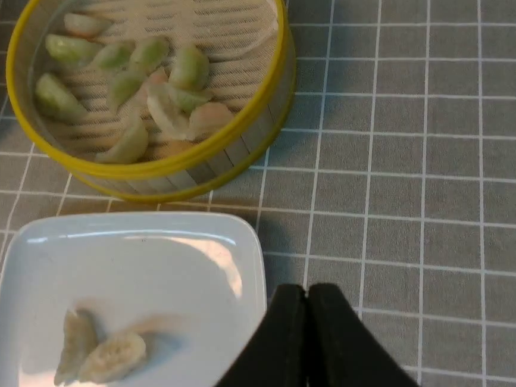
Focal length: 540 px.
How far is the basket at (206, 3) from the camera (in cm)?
49.5
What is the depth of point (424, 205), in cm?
46.6
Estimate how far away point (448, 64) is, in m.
0.514
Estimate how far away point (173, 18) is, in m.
0.543
